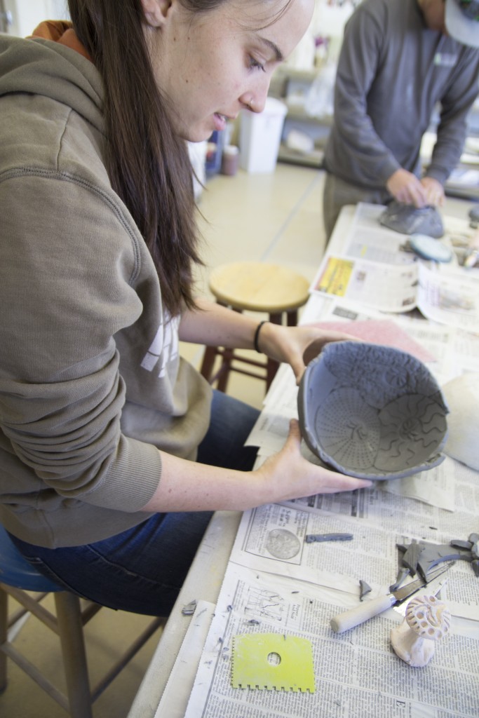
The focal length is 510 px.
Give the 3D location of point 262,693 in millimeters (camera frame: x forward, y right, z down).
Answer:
(565, 25, 367)

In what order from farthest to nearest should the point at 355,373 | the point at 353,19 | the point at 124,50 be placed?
the point at 353,19, the point at 355,373, the point at 124,50

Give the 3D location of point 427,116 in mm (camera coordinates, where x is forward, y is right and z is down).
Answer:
(2055, 752, -969)

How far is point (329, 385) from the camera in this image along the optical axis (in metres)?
0.97

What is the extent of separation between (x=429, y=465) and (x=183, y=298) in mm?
479

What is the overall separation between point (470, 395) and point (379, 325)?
0.38 meters

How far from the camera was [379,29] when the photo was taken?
1821 millimetres

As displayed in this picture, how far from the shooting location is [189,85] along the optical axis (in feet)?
2.24

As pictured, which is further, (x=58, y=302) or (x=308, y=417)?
(x=308, y=417)

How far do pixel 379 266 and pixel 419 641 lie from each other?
1.19 metres

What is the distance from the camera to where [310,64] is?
446cm

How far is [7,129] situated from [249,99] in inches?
14.2

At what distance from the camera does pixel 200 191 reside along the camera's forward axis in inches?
144

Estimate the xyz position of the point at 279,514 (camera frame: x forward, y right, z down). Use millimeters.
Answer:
(783, 61, 237)

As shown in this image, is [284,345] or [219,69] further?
[284,345]

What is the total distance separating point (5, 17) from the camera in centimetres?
218

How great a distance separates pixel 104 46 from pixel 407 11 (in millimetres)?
1641

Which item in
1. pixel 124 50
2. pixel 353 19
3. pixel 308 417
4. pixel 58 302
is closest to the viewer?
pixel 58 302

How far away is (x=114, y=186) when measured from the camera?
63cm

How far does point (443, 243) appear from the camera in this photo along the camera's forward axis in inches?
70.2

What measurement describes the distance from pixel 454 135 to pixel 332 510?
1.92 m

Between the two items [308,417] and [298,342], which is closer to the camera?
[308,417]

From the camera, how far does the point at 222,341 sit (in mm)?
1148
